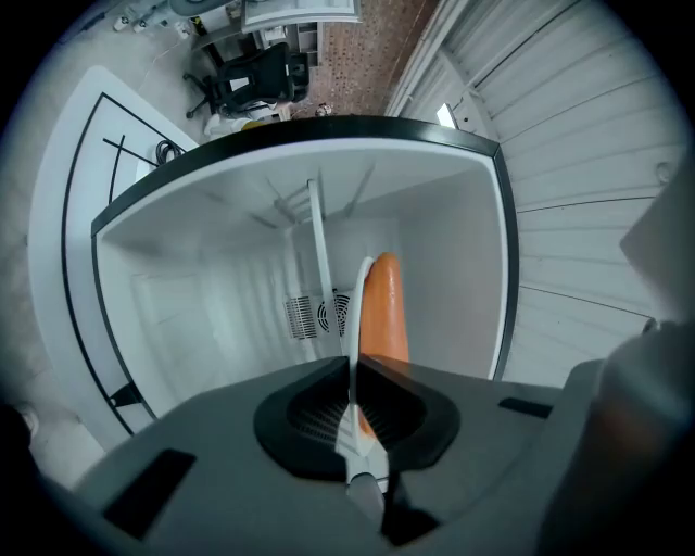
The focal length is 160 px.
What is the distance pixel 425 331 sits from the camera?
0.837 ft

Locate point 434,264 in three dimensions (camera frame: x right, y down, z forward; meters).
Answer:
(0.117, -0.016, 0.209)

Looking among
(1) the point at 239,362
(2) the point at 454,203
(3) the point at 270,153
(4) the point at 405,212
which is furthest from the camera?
(1) the point at 239,362

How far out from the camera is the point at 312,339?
0.308 meters

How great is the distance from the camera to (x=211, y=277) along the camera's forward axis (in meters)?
0.260

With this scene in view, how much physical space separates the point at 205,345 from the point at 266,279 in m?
0.169

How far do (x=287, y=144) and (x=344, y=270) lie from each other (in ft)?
0.748

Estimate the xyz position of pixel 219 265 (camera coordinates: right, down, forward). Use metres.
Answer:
(-0.246, -0.021, 0.266)

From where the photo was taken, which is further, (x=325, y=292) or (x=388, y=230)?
(x=388, y=230)

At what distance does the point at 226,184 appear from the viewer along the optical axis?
0.309 ft

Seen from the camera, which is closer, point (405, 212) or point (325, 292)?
point (325, 292)

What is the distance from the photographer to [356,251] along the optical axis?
0.295 m

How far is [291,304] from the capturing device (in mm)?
295

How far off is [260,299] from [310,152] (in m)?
0.274

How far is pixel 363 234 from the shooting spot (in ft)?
0.956

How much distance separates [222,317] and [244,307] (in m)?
0.057

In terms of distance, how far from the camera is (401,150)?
0.093 m
